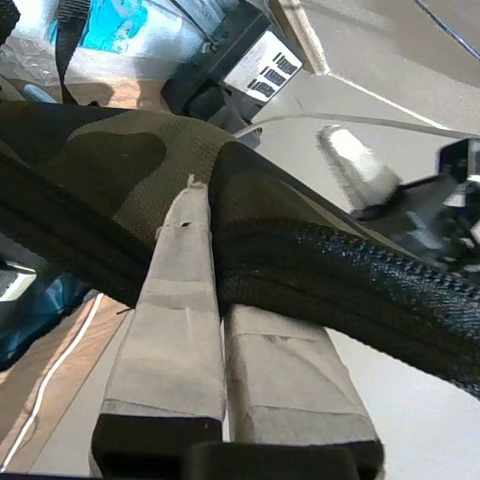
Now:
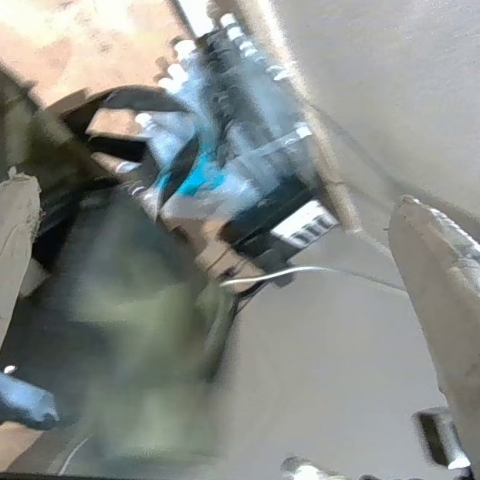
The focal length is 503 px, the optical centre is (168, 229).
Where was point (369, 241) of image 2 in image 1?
[340, 80]
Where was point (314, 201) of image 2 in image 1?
[271, 32]
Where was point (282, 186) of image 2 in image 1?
[227, 20]
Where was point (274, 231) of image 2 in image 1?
[226, 81]
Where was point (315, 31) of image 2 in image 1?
out of view
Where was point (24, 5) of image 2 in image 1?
out of view
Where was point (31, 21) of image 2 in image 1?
out of view
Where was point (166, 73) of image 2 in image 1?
out of view
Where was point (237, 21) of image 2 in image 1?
out of view
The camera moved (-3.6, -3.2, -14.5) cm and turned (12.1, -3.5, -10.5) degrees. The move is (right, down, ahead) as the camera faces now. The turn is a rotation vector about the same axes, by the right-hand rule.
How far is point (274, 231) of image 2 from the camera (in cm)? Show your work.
Match in image 1: (226, 81)
Lens distortion: small
With the camera's turn undone = (226, 81) rotated by (-12.1, 3.5, 10.5) degrees = (271, 205)
Shift in y = 205 − 231 = -26 px
Pixels from centre = 205 − 229 = -24 px
Depth = (focal length × move down − pixels from centre × move ahead) ÷ shift = (503 × (-3.2) − (-24) × (-14.5)) ÷ (-26) = (-1609.6 − 348) ÷ (-26) = -1957.6 ÷ (-26) = 75.3 cm
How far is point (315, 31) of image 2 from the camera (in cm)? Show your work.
Match in image 1: out of view, so can't triangulate
Estimated depth ≈ 43.5 cm
